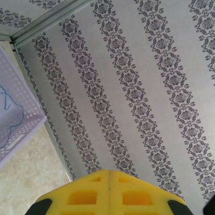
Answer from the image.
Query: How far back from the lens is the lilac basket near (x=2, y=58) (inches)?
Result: 20.6in
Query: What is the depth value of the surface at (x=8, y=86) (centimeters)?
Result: 56.2cm
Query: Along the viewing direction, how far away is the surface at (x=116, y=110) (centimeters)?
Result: 67.5cm
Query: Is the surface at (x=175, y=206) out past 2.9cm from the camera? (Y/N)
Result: Y
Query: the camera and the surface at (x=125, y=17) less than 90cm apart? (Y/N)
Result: Y
